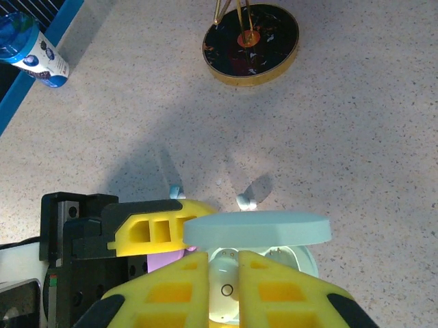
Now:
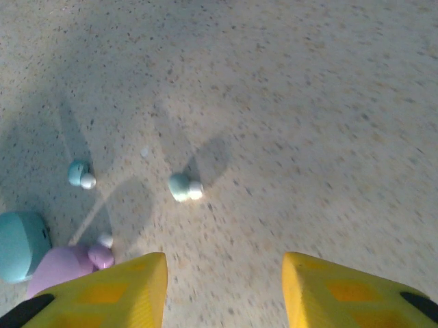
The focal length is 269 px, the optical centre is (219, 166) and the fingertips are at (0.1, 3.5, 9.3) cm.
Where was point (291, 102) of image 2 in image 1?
[307, 159]
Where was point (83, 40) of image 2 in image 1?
[179, 114]
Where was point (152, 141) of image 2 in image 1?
[224, 175]
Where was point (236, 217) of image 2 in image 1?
[275, 220]
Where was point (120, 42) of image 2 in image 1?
[204, 117]
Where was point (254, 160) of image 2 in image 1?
[286, 189]
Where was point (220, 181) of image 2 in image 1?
[266, 200]
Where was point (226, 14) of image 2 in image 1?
[270, 109]
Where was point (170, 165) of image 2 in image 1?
[235, 189]
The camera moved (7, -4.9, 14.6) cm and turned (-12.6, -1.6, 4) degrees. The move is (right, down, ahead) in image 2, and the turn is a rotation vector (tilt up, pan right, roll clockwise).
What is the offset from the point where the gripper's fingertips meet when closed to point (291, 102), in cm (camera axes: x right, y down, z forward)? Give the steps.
In image 1: (307, 159)
Lens distortion: small
Corrected for the turn = (307, 159) rotated by (12.6, 1.6, -4) degrees = (316, 91)
Disparity in x = 316 - 291 = 25 px
Pixels from centre = 316 - 219 = 97 px
Depth = (focal length * move right - pixels from centre * move ahead) / disparity = (269 * 7 - 97 * 14.6) / 25 = (1883 - 1416.2) / 25 = 466.8 / 25 = 18.7 cm
Right of the camera = (x - centre x) * depth / focal length = (291 - 219) * 18.7 / 269 = 5.0 cm
Down from the camera = (y - centre y) * depth / focal length = (102 - 166) * 18.7 / 269 = -4.4 cm
Offset = (right, down, depth) - fingertips = (5.0, -4.4, 18.7) - (0.1, 3.5, 9.3) = (4.9, -7.9, 9.4) cm
Between the fingers? no
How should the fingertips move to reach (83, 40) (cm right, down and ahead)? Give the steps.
In image 1: (179, 114)
Lens distortion: small
Corrected for the turn = (179, 114) rotated by (12.6, 1.6, -4) degrees = (178, 52)
Disparity in x = 178 - 83 = 95 px
Pixels from centre = 178 - 219 = -41 px
Depth = (focal length * move right - pixels from centre * move ahead) / disparity = (269 * 7 - (-41) * 14.6) / 95 = (1883 - (-598.6)) / 95 = 2481.6 / 95 = 26.1 cm
Right of the camera ≈ -13.4 cm
Down from the camera ≈ -12.4 cm
Offset = (right, down, depth) - fingertips = (-13.4, -12.4, 26.1) - (0.1, 3.5, 9.3) = (-13.5, -15.9, 16.8) cm
Between the fingers? no
